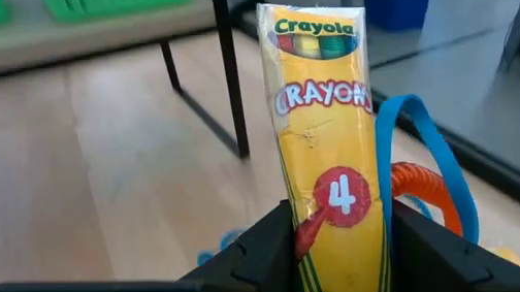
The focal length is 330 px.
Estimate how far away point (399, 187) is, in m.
0.118
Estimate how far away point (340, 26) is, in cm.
9.6
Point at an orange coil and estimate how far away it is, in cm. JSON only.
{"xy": [418, 182], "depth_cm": 12.0}
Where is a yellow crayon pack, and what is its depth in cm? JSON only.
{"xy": [312, 39], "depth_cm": 9.4}
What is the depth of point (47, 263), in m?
0.243
